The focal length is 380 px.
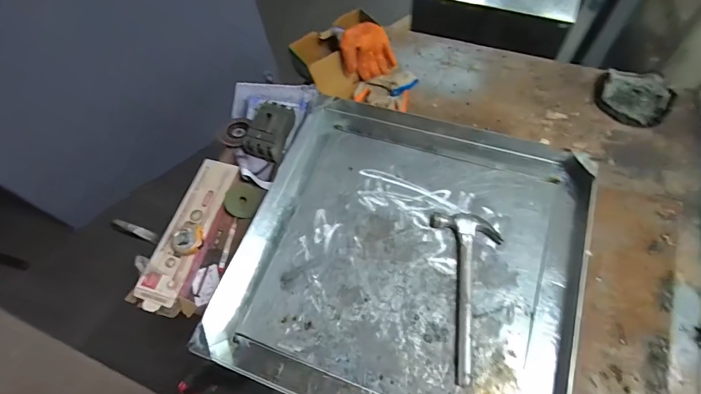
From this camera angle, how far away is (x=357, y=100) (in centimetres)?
97.1

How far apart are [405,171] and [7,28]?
1.452m

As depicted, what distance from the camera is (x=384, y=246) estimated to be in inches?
30.58

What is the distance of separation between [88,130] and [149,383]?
1.281m

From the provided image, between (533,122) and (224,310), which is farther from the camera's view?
(533,122)

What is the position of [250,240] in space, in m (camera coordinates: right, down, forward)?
(-0.205, 0.088, 0.782)

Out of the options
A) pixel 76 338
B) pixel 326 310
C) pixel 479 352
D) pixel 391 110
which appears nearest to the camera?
pixel 479 352

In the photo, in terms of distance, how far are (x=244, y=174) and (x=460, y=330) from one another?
0.550 metres

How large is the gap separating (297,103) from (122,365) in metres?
1.756

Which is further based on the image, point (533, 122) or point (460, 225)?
point (533, 122)

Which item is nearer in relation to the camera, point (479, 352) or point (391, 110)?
point (479, 352)

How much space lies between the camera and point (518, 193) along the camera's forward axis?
78.3 centimetres

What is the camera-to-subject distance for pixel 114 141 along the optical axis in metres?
1.835

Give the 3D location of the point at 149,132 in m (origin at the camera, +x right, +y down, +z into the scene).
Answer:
(-1.023, -0.326, 1.942)

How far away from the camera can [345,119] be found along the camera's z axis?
0.966 m

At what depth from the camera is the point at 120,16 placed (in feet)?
5.536

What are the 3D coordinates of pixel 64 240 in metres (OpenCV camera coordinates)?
(-1.350, 0.207, 1.802)

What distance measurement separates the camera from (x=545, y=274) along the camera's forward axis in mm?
715

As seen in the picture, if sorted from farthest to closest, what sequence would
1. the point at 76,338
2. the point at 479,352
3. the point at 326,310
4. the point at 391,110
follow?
the point at 76,338 > the point at 391,110 > the point at 326,310 > the point at 479,352

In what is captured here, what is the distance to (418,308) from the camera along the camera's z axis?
0.713m

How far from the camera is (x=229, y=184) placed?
85.4cm

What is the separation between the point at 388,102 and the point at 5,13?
132.3cm

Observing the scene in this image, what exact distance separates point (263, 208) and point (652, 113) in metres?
0.938
